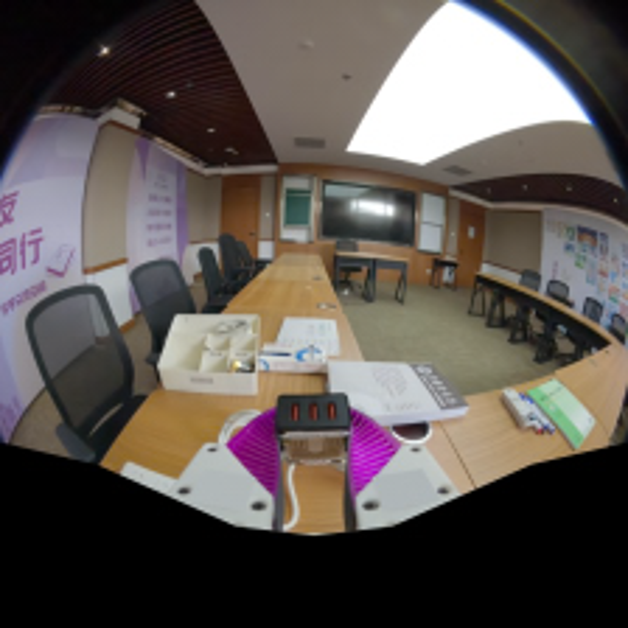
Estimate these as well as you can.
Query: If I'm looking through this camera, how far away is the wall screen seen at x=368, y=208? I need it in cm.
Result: 508.4 centimeters.
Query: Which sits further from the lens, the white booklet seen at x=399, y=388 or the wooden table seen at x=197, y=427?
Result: The white booklet.
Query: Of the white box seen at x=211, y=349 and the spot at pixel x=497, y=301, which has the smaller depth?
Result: The white box seen at x=211, y=349.
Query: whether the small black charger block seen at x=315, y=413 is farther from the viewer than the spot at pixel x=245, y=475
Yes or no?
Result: Yes.
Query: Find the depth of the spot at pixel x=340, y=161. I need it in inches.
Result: 173.4 inches.
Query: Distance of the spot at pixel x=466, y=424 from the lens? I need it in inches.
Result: 14.9 inches.
